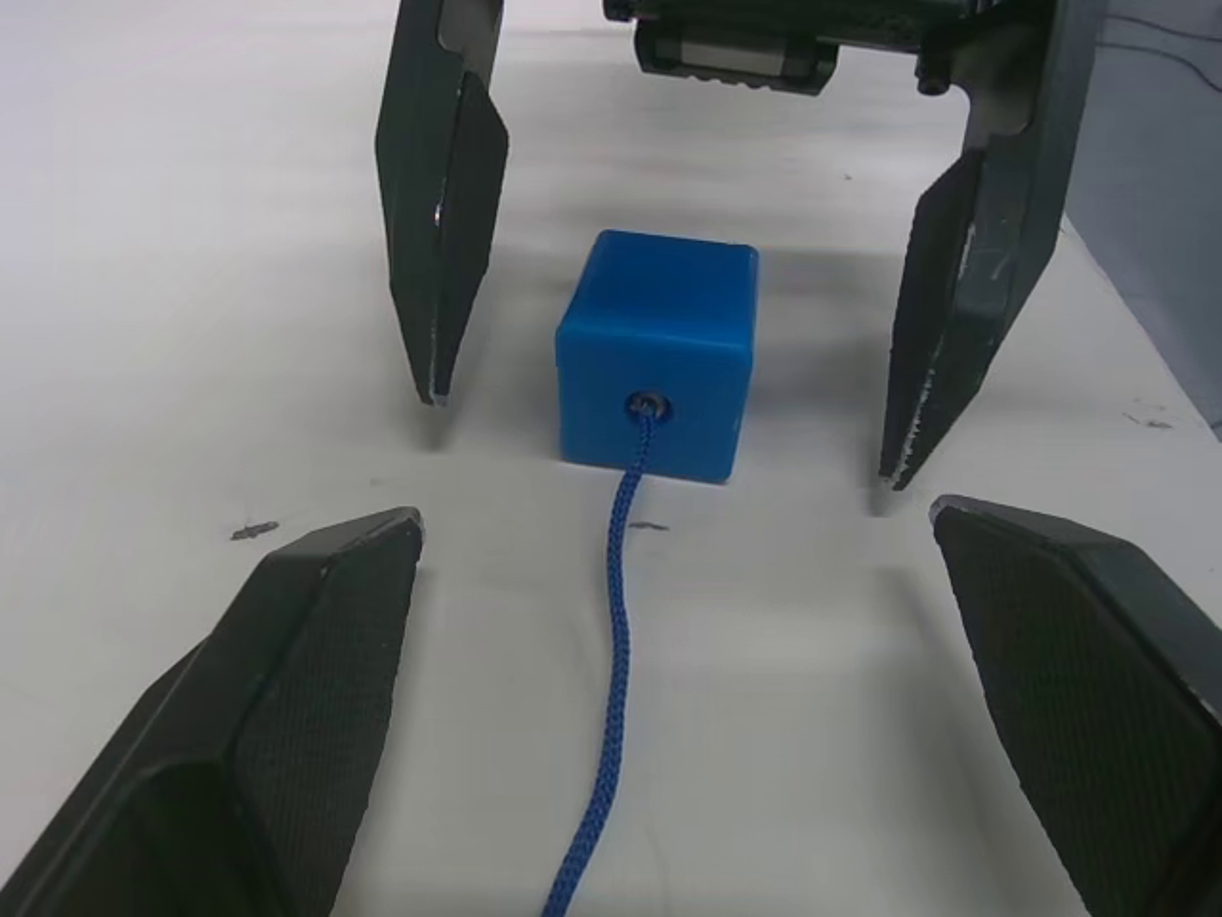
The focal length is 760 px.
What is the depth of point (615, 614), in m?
0.106
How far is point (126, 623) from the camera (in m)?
0.107
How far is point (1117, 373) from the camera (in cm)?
14.6
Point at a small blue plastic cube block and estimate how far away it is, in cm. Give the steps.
Pixel: (659, 319)
Edge pixels: (557, 344), (751, 366)
Span in pixels = sqrt((751 - 557)^2 + (366 - 344)^2) = 195 px
True span: about 2.9 cm
Depth = focal length * true span / span in pixels = 760 * 2.9 / 195 = 11.3 cm
